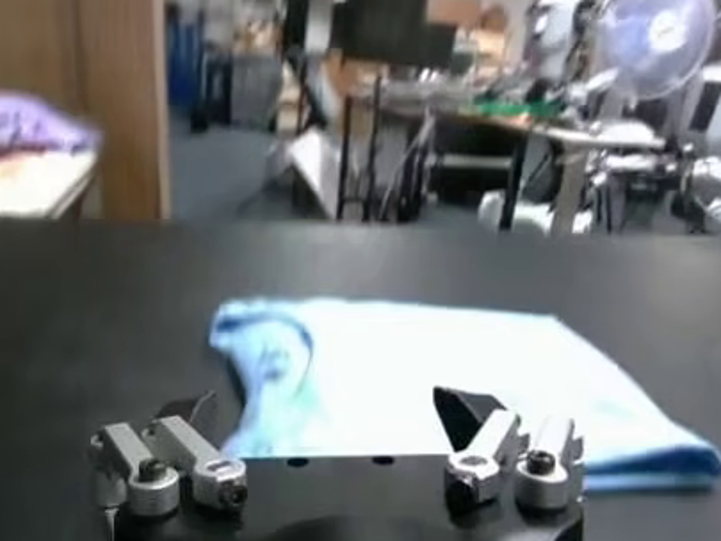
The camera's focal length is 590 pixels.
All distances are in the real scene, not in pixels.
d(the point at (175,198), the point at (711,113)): 2.7 m
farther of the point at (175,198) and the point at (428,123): The point at (175,198)
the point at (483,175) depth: 4.1 m
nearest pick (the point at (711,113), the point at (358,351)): The point at (358,351)
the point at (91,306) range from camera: 0.5 m
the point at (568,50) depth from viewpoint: 2.8 m
